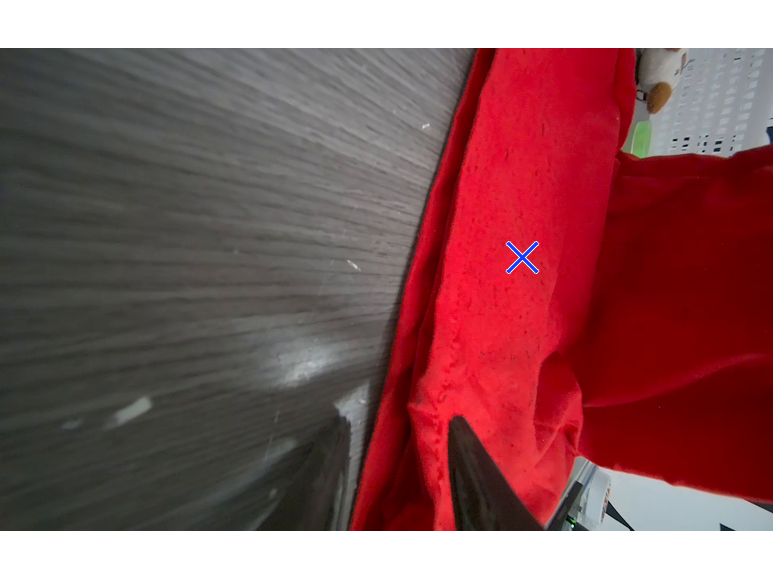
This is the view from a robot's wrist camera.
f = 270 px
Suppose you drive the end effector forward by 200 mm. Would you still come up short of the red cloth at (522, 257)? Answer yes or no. No
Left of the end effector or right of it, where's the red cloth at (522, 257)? I'd say right.
